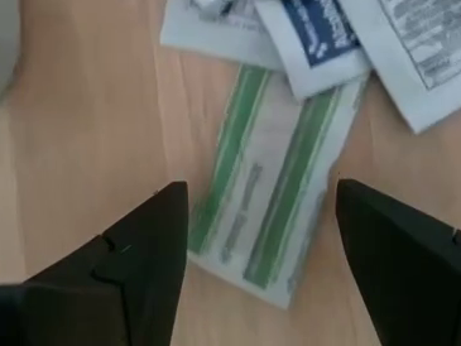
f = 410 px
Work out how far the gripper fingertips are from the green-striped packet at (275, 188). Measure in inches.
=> ~0.2 inches
